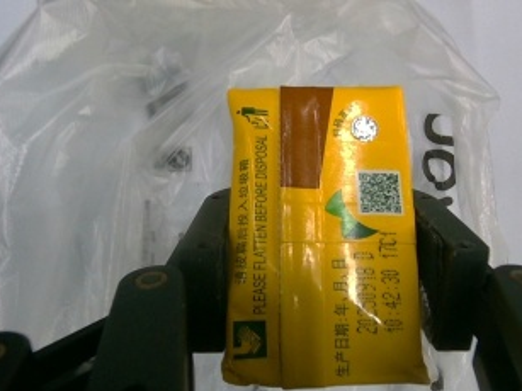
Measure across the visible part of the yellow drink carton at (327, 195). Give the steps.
Physical size ~ 6.7 cm
Edges: (327, 87), (327, 386)
Apparent size = 386 - 87 = 299 px
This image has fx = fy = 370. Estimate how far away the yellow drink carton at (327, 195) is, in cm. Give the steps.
Distance from the camera = focal length * physical size / apparent size = 370 * 6.7 / 299 = 8.3 cm
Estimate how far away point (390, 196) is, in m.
0.09
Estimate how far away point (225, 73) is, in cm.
19.2
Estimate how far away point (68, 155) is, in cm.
16.4
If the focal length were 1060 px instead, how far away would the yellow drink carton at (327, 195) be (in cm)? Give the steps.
Distance from the camera = focal length * physical size / apparent size = 1060 * 6.7 / 299 = 23.8 cm
